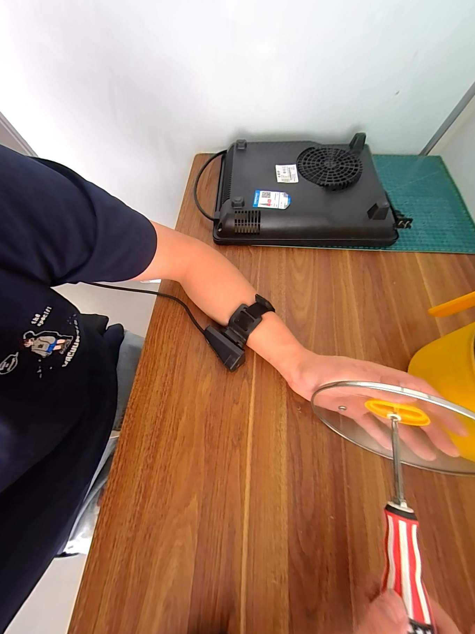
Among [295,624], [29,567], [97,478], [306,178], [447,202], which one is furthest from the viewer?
[447,202]

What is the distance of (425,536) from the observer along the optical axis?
25.9cm

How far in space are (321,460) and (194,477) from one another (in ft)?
0.534

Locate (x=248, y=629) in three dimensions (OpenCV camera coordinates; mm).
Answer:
(11, 318, 230)

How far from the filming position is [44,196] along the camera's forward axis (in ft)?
0.584

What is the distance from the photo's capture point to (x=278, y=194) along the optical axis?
41.7 cm

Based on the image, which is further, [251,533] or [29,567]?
[251,533]

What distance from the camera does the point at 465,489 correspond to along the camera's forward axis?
0.282 meters

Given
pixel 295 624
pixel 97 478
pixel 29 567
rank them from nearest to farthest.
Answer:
1. pixel 29 567
2. pixel 295 624
3. pixel 97 478

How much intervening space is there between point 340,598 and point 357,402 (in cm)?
20.1

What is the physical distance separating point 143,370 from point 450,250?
1.952 ft

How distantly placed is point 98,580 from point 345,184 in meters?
0.675

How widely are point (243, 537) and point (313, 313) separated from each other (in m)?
0.307

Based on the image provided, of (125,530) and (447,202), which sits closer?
(125,530)

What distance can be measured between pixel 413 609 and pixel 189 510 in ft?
0.708

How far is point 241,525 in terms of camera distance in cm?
26.4

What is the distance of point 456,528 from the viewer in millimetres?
268

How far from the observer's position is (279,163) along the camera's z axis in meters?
0.459

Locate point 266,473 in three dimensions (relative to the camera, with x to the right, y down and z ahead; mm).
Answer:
(37, 198, 286)

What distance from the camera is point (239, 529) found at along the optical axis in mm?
262

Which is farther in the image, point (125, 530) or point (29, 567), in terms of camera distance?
point (125, 530)

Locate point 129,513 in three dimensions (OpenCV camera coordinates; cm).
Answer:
(-12.9, 23.4, 26.9)

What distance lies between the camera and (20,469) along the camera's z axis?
0.614 feet
